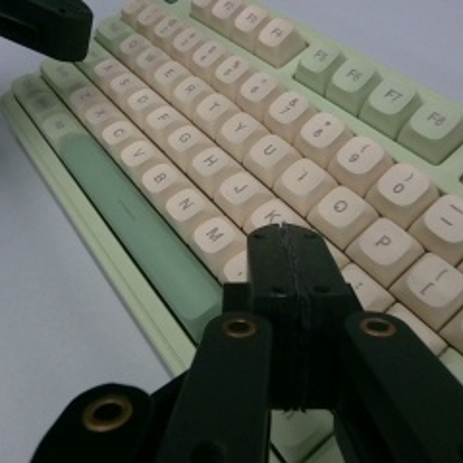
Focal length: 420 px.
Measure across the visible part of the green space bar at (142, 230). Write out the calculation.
True span ≈ 1.7 cm
Edges: (123, 245), (160, 217)
Span in the image = sqrt((160 - 123)^2 + (245 - 217)^2) = 46 px
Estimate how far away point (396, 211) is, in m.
0.137
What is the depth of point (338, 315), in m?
0.072
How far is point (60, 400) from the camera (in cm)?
15.8
